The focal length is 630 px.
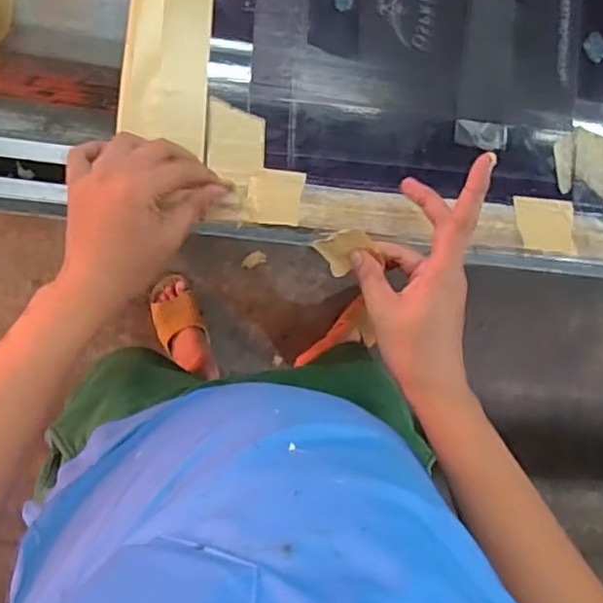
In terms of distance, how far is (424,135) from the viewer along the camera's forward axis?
21.64 inches

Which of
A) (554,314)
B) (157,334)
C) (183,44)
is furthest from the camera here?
(554,314)

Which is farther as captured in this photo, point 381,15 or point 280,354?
point 280,354

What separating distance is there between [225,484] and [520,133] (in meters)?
0.42

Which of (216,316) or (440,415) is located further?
(216,316)

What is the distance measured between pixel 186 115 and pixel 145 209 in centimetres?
11.5

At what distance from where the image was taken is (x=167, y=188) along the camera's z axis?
0.45 metres

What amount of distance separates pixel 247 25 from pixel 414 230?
22.3 centimetres

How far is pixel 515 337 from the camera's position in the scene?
1.59 m

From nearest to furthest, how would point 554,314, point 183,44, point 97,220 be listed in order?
point 97,220 → point 183,44 → point 554,314

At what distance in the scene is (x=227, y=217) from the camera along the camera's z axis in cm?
51.5

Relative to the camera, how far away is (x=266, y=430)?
1.203 ft

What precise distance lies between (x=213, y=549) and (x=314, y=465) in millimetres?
77

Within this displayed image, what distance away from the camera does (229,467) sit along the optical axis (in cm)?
33.7

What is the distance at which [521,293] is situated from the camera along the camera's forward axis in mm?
1571

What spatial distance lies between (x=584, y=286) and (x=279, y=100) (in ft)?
3.98

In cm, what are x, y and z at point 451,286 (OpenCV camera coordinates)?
(10.7, -1.2, 45.0)

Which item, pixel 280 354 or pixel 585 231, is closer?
pixel 585 231

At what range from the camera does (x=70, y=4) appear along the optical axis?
546 millimetres

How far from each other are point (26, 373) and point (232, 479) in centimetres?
15.9

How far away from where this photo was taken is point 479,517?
0.43 meters

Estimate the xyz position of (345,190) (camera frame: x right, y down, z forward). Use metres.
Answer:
(0.038, -0.096, 0.536)

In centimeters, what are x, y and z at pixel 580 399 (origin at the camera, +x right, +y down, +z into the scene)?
(68.9, 23.9, 157.5)
